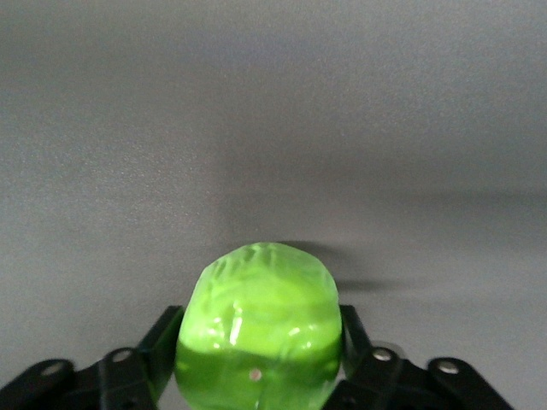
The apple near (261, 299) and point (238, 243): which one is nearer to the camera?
the apple near (261, 299)

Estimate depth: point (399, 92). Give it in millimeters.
162 mm

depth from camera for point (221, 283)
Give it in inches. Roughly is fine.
5 in

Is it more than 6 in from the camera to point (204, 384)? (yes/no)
no

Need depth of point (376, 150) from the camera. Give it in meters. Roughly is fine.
0.17 m

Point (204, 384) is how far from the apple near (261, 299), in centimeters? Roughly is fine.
4 cm

